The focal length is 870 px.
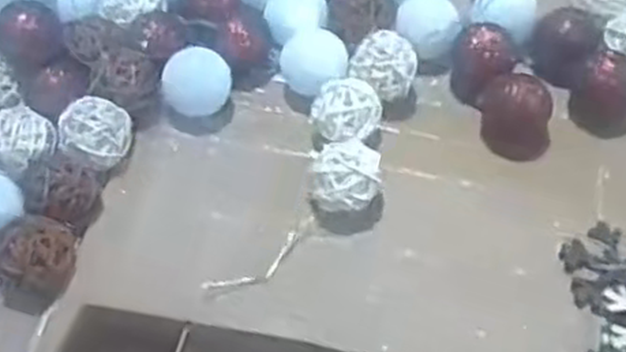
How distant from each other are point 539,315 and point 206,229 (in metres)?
0.171

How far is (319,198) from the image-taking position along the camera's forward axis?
1.451ft

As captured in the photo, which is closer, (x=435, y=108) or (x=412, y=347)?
(x=412, y=347)

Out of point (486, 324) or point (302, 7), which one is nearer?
point (486, 324)

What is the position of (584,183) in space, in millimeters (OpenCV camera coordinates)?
(146, 4, 476)

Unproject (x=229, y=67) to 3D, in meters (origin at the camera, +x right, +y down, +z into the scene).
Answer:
(-0.048, -0.063, 0.501)

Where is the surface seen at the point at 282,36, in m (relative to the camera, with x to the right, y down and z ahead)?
(-0.018, -0.082, 0.508)

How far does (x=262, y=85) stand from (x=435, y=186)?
11.4cm

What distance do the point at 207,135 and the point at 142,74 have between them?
0.165 ft

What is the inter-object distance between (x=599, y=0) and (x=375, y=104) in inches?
6.15

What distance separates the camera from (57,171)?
0.439m

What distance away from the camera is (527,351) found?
16.43 inches

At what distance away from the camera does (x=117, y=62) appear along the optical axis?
484mm

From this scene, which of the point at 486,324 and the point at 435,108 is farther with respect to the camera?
the point at 435,108

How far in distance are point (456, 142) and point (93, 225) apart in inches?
8.12

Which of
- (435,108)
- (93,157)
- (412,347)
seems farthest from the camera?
(435,108)

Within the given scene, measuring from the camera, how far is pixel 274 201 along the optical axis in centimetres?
46.2

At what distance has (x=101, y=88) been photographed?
480mm

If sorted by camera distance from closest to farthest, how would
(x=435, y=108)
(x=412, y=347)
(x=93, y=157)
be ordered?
(x=412, y=347)
(x=93, y=157)
(x=435, y=108)

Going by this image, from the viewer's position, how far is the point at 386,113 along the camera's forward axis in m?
0.496

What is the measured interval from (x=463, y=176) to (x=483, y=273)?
64 mm

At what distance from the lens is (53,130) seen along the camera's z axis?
0.468 m

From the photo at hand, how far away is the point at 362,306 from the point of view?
1.415 feet
